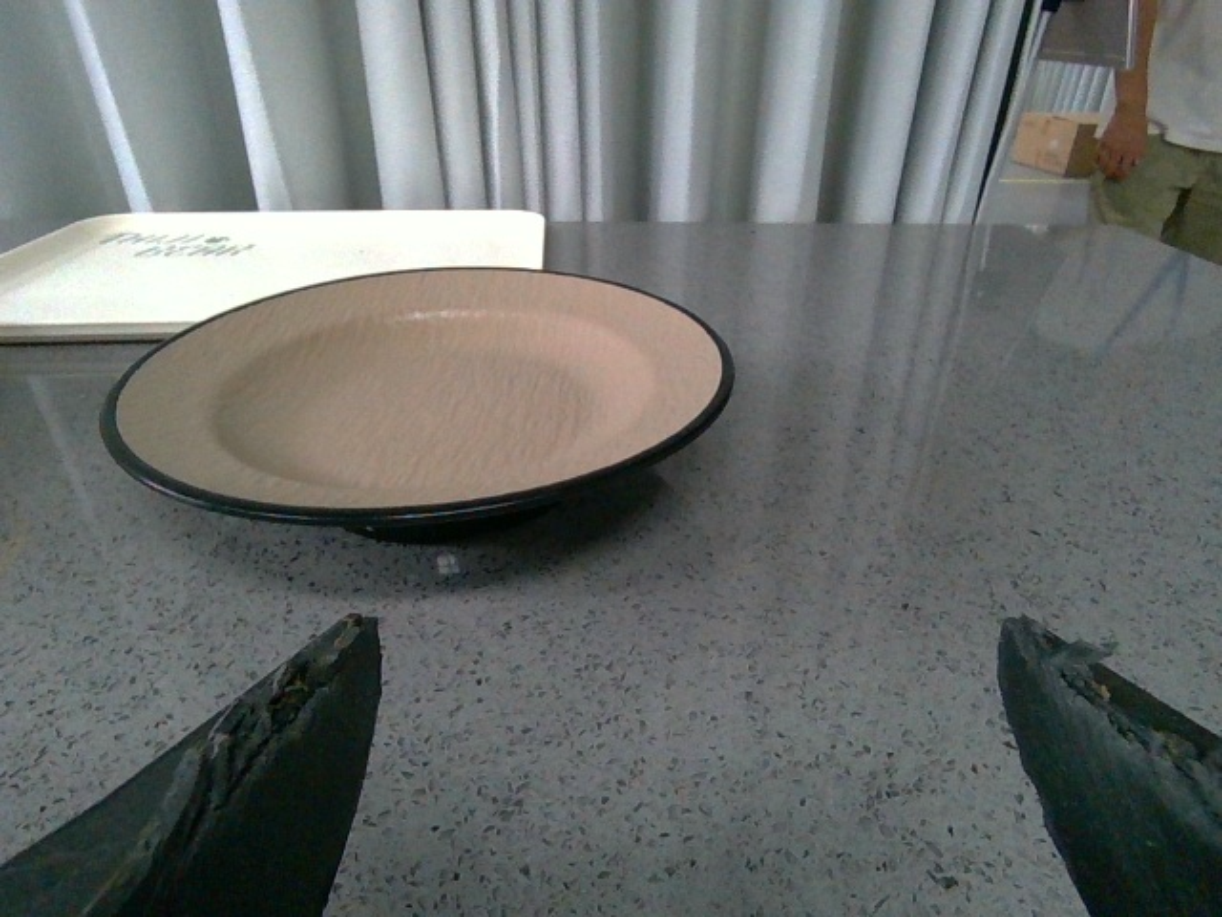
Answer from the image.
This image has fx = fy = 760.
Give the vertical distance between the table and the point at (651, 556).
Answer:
0.0 cm
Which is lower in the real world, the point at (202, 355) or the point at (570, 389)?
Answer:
The point at (570, 389)
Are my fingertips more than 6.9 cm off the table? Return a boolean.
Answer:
True
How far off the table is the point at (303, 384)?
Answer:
3.0 cm
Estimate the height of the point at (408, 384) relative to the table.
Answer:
2.2 cm
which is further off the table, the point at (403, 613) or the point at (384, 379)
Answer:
The point at (384, 379)
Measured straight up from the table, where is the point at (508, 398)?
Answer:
2.1 cm
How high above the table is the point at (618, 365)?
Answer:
3.4 cm
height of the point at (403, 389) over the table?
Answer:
2.1 cm
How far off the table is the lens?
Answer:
16.0 cm
